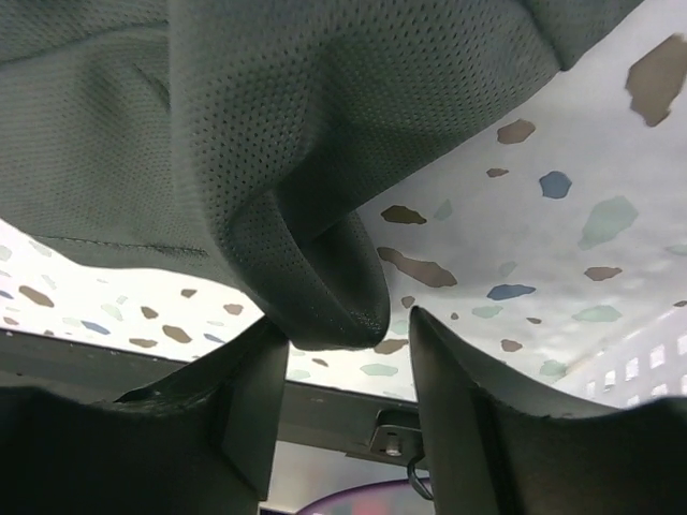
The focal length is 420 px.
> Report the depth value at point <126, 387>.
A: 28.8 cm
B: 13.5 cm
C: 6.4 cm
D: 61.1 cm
A: 28.8 cm
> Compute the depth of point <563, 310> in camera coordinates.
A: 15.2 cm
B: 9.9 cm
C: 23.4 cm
A: 15.2 cm
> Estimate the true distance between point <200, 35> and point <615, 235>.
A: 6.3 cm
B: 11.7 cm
B: 11.7 cm
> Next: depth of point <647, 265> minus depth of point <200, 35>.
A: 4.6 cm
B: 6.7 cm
B: 6.7 cm
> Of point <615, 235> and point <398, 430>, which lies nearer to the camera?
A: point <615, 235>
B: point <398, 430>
A: point <615, 235>
